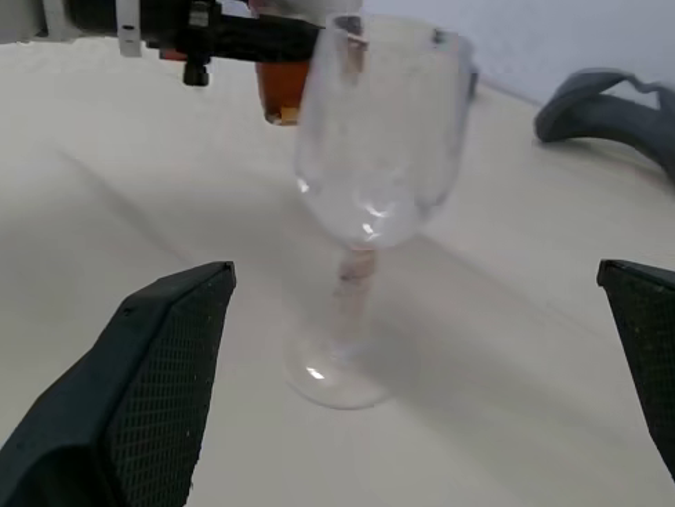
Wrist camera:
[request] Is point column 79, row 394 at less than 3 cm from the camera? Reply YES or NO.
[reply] NO
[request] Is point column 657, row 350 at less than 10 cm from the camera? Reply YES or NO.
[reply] YES
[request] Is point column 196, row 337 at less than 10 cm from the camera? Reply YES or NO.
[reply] YES
